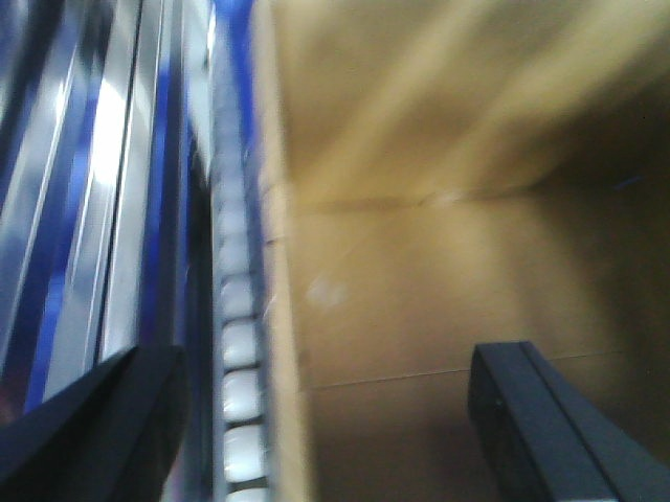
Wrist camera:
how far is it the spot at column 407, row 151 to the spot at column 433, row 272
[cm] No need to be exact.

10

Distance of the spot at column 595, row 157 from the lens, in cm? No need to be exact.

42

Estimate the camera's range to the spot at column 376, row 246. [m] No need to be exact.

0.42

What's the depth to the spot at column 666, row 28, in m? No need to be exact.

0.29

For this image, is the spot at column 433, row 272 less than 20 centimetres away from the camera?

No.

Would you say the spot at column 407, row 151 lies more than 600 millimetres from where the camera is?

No.

